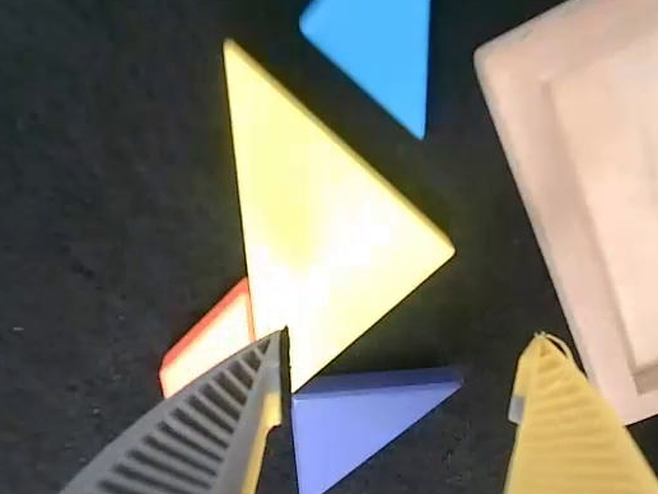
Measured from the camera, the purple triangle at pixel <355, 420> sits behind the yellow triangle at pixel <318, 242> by 0.9 inches.
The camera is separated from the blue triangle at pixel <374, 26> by 4.3 inches.
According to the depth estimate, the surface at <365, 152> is 5.0 inches from the camera.
